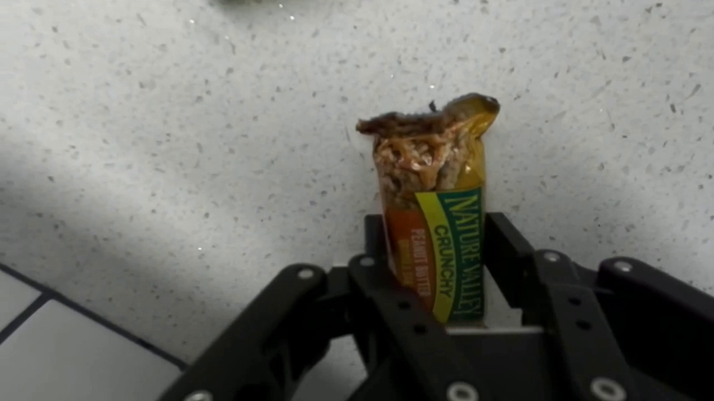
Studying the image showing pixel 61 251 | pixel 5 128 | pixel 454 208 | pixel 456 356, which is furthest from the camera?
pixel 61 251

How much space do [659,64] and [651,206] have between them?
59mm

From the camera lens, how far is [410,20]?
0.483 ft

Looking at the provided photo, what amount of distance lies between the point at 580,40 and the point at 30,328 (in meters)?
0.271

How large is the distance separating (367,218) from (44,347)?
16.8 centimetres

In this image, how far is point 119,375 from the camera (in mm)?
203

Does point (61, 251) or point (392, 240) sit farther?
point (61, 251)

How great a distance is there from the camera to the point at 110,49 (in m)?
0.160

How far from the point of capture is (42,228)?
201mm

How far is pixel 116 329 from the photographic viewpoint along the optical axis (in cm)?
22.3

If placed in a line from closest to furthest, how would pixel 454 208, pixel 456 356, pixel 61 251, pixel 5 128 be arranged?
pixel 456 356, pixel 454 208, pixel 5 128, pixel 61 251

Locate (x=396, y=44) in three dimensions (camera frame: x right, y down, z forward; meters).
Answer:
(0.014, -0.058, 0.151)

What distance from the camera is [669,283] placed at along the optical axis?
0.113 meters

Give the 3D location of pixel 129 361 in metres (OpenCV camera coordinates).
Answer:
(-0.119, 0.083, 0.211)

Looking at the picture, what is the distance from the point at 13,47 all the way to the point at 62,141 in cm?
3.9

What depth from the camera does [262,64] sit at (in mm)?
158

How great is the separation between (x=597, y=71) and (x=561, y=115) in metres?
0.019

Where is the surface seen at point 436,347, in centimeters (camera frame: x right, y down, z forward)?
(1.6, 3.0, 8.3)

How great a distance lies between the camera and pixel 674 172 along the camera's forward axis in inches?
6.44

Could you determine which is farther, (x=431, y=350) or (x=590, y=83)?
(x=590, y=83)

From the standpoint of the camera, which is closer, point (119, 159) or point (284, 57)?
point (284, 57)

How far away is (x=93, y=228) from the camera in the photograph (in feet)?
0.651

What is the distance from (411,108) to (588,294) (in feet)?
0.301
